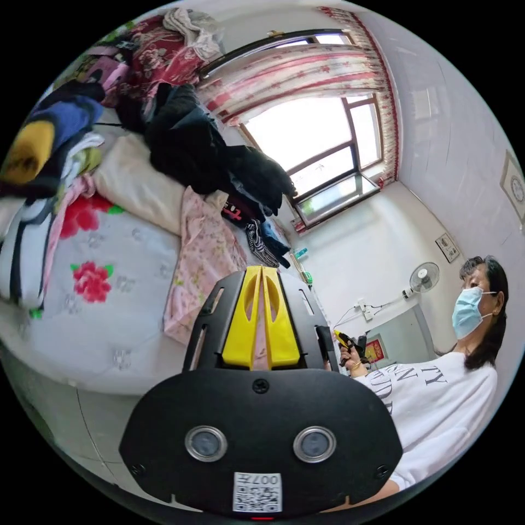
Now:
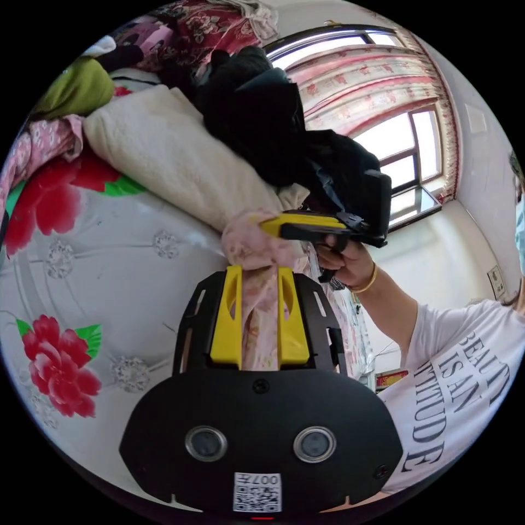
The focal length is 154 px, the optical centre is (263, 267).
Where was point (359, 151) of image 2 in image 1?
[260, 160]
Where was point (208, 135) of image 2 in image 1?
[153, 170]
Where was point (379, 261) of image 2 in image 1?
[322, 245]
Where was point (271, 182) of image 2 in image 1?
[200, 192]
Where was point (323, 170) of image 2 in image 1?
[235, 178]
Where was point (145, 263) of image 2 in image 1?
[130, 242]
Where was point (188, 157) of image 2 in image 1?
[144, 190]
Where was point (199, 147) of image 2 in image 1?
[149, 182]
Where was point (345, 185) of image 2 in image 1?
[254, 186]
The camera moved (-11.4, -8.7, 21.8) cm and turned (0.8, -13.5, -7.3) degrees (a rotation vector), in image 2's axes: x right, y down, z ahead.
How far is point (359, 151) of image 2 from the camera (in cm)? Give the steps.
Same point in image 1: (260, 160)
Lens distortion: too large to triangulate
Depth ≈ 34.3 cm
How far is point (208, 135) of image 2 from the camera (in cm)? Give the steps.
Same point in image 1: (153, 170)
Lens distortion: too large to triangulate
Depth ≈ 23.2 cm
